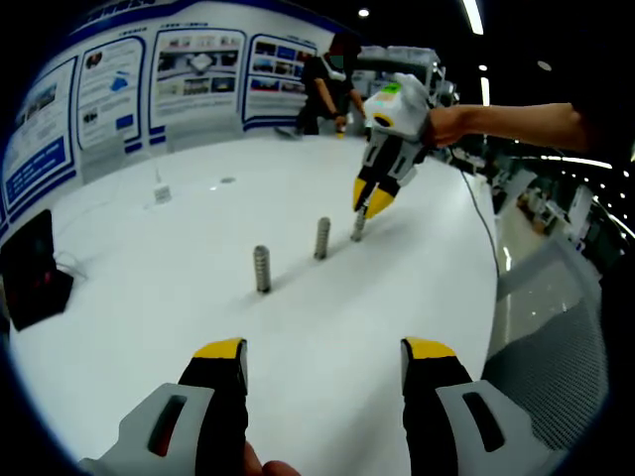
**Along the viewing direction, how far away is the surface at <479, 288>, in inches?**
10.3 in

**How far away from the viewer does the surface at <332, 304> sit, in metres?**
0.218 m

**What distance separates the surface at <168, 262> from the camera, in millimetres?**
228 mm

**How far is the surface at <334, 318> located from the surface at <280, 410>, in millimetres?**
107 mm

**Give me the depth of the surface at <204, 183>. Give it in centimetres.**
44.3 cm

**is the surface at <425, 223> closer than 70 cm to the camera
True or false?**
true

